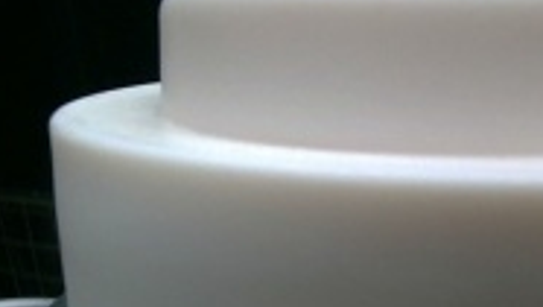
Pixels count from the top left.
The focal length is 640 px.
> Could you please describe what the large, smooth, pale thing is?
A white, rounded, two-tiered object
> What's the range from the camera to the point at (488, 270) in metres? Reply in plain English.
0.04 meters from the camera.
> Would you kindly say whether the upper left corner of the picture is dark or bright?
The upper left corner is dark.
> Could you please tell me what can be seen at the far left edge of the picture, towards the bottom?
There is a faint grid of thin lines against a dark background.
